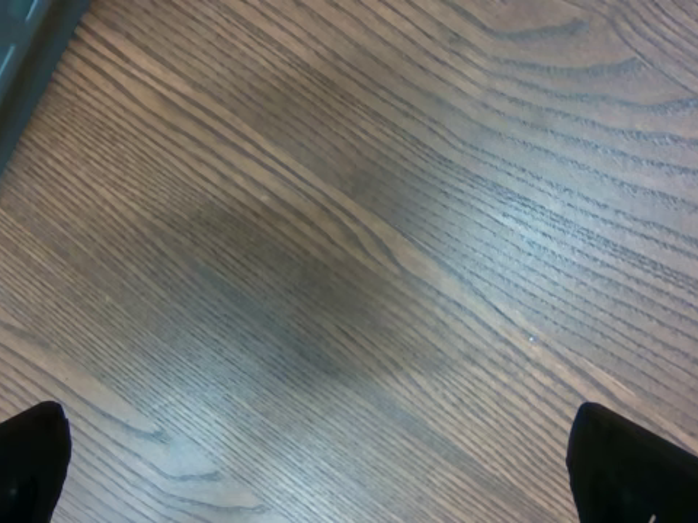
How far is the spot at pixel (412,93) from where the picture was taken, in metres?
I'd say 0.225 metres.

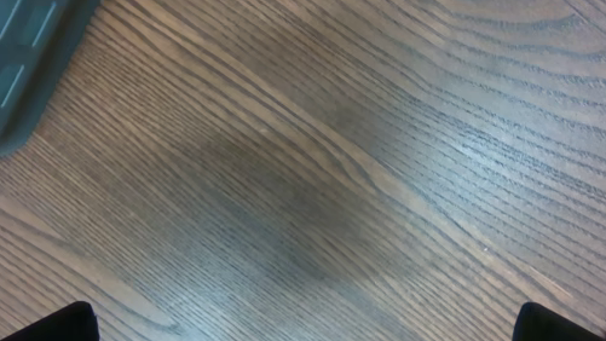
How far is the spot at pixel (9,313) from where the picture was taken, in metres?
I'd say 0.274 metres.

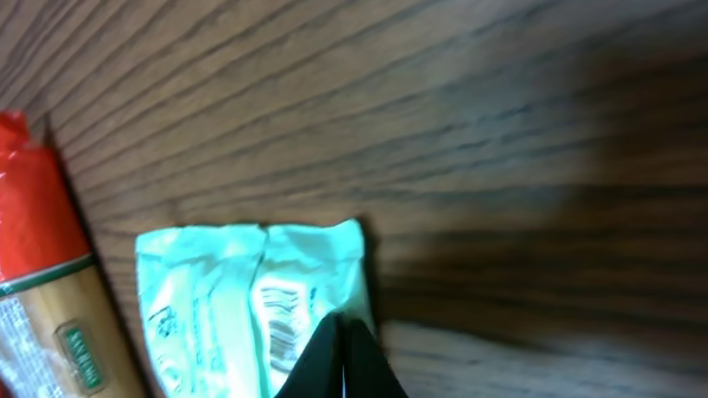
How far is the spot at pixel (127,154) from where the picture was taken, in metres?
I'd say 0.139 metres.

